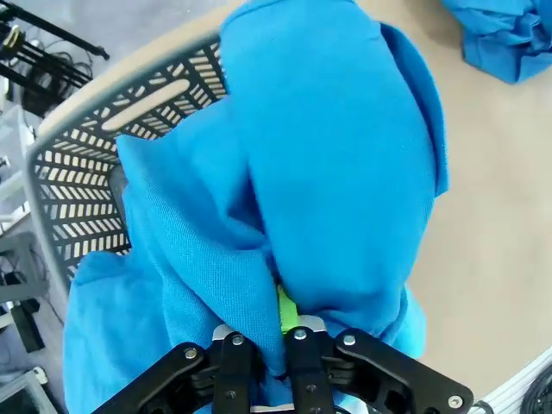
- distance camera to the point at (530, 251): 292 millimetres
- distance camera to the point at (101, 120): 218 millimetres
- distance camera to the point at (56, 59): 1246 millimetres
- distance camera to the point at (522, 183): 291 millimetres
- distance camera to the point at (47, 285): 1268 millimetres
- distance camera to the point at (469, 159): 297 millimetres
